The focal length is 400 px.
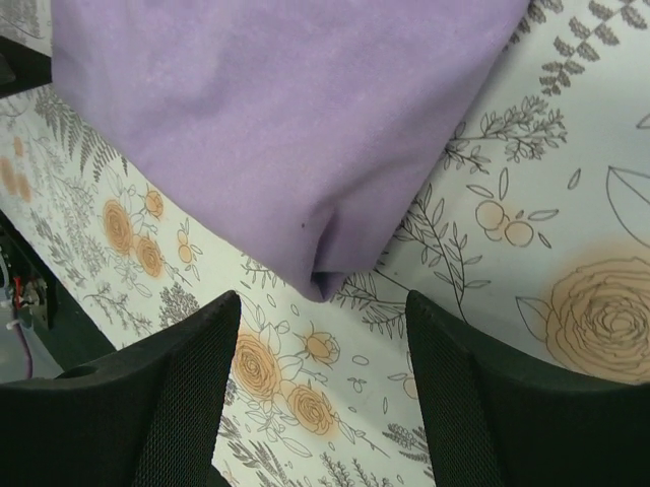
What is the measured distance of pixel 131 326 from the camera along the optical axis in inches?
11.99

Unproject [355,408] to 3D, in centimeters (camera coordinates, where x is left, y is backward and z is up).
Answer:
(-1.4, -18.2, -7.4)

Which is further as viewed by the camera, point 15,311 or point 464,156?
point 15,311

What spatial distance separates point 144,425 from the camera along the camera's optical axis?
0.073 m

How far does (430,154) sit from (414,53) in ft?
0.098

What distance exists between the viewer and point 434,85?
11.2cm

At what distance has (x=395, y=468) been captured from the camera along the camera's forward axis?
0.176 metres

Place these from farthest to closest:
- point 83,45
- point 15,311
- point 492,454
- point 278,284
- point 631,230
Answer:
point 15,311 > point 83,45 > point 278,284 > point 631,230 > point 492,454

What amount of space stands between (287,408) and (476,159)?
0.158 metres

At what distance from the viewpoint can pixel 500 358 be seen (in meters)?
0.085

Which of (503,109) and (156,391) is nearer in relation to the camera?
(156,391)

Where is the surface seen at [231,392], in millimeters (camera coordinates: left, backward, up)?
(57, -242, -88)

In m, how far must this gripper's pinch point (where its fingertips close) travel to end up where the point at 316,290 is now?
0.007

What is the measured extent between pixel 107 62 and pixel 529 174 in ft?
0.692

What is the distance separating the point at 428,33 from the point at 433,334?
0.281 ft

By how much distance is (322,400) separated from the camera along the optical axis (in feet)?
0.639

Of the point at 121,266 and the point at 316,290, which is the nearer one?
the point at 316,290

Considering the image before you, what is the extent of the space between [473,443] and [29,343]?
1.894 feet

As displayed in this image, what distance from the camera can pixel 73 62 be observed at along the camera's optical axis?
0.769 ft

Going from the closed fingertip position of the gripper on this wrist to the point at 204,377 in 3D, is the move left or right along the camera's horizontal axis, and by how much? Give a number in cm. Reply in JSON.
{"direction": "left", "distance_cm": 3.1}

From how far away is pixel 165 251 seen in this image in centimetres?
24.9

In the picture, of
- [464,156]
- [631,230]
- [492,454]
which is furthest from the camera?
[464,156]

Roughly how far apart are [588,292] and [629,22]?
7.1cm

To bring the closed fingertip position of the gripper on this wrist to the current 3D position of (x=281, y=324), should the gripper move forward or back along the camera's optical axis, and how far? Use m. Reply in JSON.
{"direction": "forward", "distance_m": 0.050}

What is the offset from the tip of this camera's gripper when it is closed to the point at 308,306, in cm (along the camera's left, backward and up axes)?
(0.7, -3.7, -0.8)

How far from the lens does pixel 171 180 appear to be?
0.619 ft

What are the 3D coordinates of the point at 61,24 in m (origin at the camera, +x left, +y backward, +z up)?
(0.155, -0.232, 0.132)
